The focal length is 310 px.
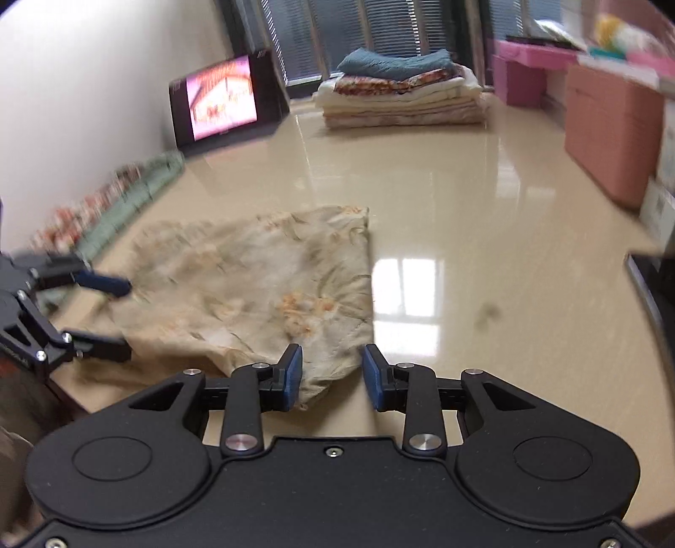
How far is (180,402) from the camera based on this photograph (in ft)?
0.217

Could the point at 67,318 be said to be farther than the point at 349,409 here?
Yes

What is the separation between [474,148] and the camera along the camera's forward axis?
0.350 m

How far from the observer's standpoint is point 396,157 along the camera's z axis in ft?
1.197

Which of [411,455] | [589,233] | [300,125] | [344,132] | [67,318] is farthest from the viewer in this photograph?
[300,125]

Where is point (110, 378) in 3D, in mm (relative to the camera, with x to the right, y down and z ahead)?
(-167, 79, 182)

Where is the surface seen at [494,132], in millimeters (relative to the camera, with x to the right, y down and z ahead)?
(235, -206, 382)

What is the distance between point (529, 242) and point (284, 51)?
82.3 cm

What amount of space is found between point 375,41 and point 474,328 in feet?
2.442

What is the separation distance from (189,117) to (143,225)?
1.364 ft

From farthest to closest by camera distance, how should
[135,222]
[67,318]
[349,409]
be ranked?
[135,222] > [67,318] > [349,409]

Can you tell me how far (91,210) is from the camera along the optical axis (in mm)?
455

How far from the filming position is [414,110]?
1.404 feet

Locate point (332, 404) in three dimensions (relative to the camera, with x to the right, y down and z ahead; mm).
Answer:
(-1, 68, 154)

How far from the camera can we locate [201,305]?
219 mm

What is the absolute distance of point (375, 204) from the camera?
0.946ft

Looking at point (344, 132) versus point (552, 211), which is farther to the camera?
point (344, 132)

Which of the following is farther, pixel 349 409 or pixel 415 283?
pixel 415 283

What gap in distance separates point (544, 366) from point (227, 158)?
0.550m

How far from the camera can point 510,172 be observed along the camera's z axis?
11.50 inches

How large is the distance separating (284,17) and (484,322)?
0.859m

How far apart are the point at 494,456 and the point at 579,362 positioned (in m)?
0.139

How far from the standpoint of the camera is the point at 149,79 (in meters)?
0.583
